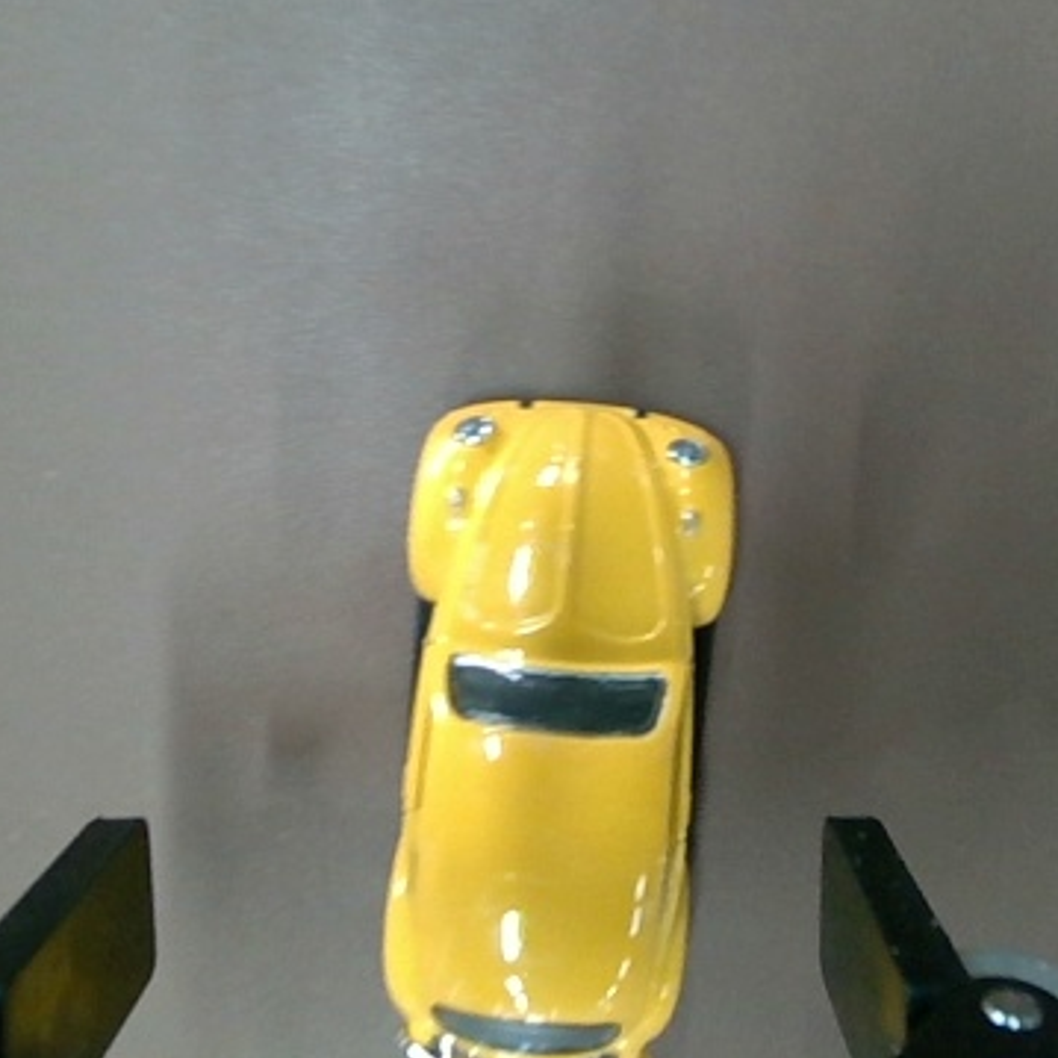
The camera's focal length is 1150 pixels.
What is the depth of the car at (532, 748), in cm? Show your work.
True size ~ 3.9 cm
Edge pixels: (411, 738), (693, 762)
Size in pixels = sqrt((693 - 411)**2 + (762 - 738)**2) = 283 px
Distance = focal length * true size / size in pixels = 1150 * 3.9 / 283 = 15.8 cm
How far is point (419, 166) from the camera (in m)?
0.177
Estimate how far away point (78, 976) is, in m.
0.130
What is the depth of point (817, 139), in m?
0.175
